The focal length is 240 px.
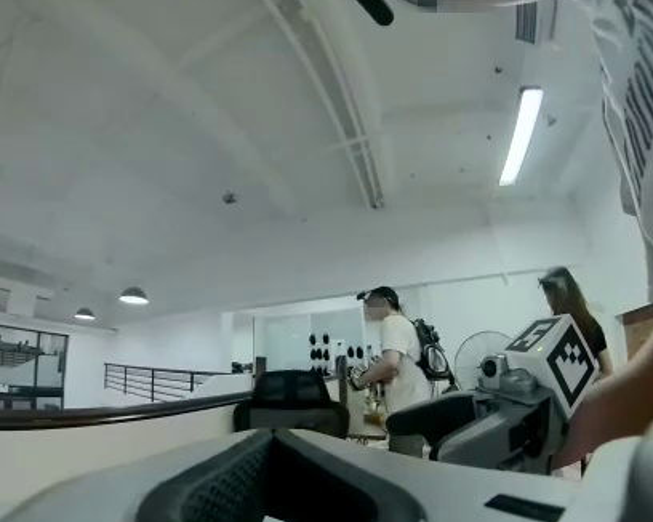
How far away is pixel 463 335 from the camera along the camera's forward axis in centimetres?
299.1

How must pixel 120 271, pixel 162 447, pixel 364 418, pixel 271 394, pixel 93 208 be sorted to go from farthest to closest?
pixel 120 271
pixel 93 208
pixel 364 418
pixel 271 394
pixel 162 447

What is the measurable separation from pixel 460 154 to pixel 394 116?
1.053 metres

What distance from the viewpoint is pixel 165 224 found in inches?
141.91

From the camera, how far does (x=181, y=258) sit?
15.012 ft

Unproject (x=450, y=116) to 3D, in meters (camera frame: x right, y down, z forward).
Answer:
(1.379, -1.584, 2.495)

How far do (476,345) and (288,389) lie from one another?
105.56 inches

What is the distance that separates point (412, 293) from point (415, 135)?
83.32 inches

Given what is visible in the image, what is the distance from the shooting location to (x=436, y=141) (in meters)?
2.846

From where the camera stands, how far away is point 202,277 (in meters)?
4.290

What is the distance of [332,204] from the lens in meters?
3.980

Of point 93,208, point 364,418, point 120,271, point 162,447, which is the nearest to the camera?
point 162,447

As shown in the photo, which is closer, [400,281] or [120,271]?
[400,281]

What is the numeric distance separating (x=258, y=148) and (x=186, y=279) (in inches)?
121.60

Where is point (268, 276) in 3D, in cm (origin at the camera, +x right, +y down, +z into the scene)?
(-97.0, 24.1, 397.0)

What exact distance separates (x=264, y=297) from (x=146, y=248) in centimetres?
268.0

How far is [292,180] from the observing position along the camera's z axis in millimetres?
3446

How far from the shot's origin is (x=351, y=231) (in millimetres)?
3866

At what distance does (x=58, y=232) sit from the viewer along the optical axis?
275.6 centimetres

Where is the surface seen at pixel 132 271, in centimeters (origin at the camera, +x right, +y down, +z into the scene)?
(-435.4, 5.9, 437.4)

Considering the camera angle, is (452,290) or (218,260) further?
(218,260)

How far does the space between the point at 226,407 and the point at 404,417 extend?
3.170ft

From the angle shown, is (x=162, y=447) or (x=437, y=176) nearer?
(x=162, y=447)
